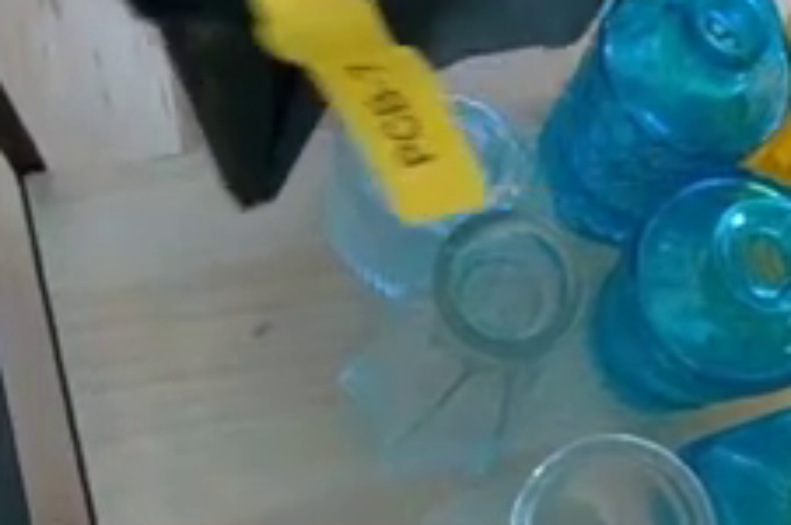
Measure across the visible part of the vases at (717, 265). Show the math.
Real span ≈ 6.4 cm
Endpoints: (717, 180), (717, 400)
Span in the image = 400 − 180 = 220 px
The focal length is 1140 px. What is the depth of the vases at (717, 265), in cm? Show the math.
Distance = focal length × real span / span in the image = 1140 × 6.4 / 220 = 33.2 cm
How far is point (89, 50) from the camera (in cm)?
42.5
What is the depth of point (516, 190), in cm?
40.8
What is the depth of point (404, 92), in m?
0.155
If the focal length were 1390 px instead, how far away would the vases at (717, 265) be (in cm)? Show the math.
Distance = focal length × real span / span in the image = 1390 × 6.4 / 220 = 40.4 cm
